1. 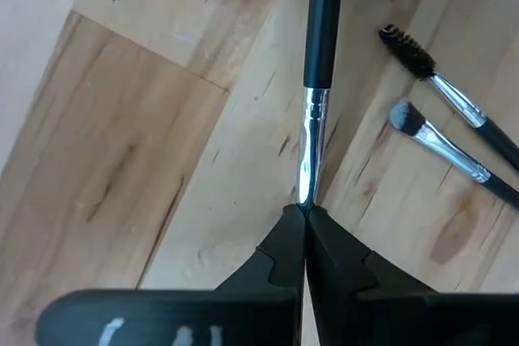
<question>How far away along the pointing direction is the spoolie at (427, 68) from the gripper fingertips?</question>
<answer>0.017 meters</answer>
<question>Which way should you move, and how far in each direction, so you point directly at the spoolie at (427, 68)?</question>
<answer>Right: 0.039 meters; up: 0.050 meters</answer>
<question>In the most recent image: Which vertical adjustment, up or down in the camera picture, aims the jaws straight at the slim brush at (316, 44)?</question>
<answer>Up</answer>
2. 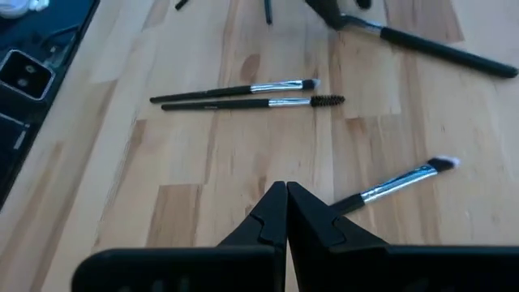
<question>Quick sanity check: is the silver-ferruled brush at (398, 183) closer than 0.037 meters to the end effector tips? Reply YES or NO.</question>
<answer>NO</answer>
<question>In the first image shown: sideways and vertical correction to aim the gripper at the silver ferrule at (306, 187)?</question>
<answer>Left: 0.001 meters; up: 0.014 meters</answer>
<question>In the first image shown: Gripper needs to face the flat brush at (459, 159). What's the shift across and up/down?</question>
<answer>Right: 0.058 meters; up: 0.016 meters</answer>
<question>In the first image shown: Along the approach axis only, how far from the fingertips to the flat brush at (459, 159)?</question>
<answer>0.022 meters</answer>
